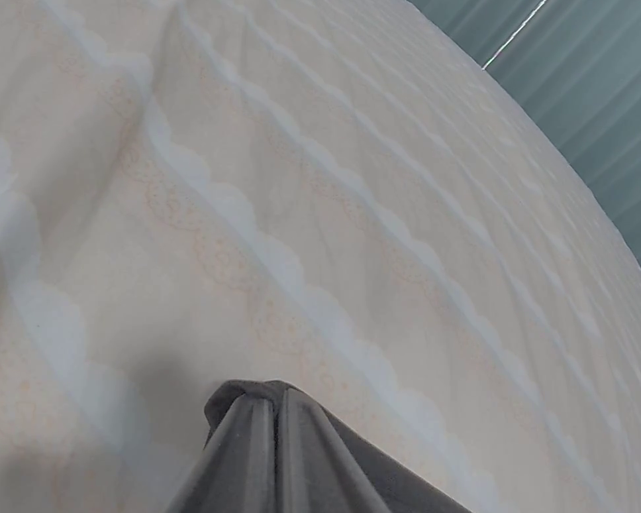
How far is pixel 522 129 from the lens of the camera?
0.638 m

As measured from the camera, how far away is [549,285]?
0.279 meters

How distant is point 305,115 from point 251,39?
0.272 feet

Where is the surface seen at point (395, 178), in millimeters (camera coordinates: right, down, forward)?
(48, -49, 215)

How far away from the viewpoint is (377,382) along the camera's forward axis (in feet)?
0.429

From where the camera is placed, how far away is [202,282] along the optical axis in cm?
11.1

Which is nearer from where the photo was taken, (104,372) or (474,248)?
(104,372)

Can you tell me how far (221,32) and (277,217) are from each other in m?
0.155

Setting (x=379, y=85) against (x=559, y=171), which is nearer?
(x=379, y=85)

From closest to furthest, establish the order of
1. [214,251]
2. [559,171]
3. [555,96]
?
1. [214,251]
2. [559,171]
3. [555,96]

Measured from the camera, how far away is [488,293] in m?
0.209

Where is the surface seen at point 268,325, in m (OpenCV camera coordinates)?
(-0.018, 0.024, 0.117)

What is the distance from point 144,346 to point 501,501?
0.168m

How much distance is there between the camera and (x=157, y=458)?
7.9 cm

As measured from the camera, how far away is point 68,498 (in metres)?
0.062

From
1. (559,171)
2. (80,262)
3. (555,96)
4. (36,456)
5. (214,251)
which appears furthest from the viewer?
(555,96)

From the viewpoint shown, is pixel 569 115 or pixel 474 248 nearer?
pixel 474 248

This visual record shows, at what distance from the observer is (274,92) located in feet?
0.637

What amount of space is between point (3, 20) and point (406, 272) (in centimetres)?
25.0

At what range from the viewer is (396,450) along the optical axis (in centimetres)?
12.0

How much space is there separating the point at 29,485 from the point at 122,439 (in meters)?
0.027

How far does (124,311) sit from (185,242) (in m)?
0.033

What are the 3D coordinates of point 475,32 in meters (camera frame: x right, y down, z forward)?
(0.582, -0.781, 1.046)
